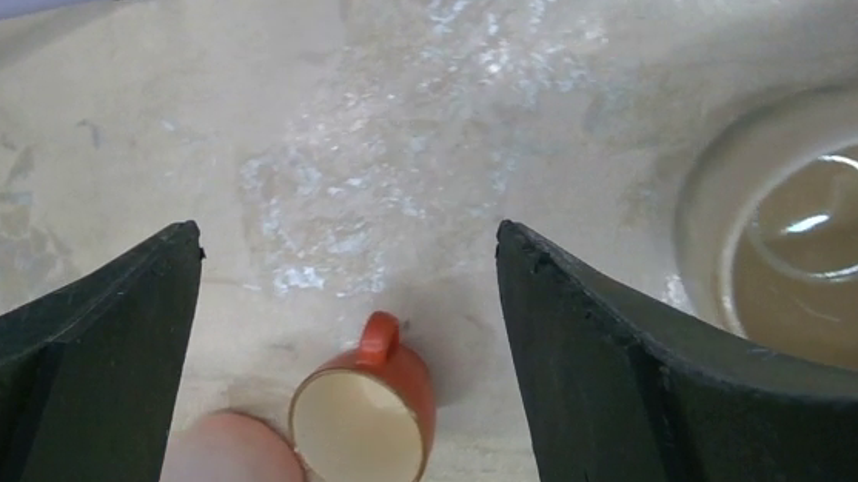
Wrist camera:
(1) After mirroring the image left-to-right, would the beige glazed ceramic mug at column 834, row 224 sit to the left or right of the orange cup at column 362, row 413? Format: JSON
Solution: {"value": "left"}
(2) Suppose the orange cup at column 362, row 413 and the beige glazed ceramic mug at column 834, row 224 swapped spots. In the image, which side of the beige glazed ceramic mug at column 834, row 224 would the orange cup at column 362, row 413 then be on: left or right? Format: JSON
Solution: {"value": "right"}
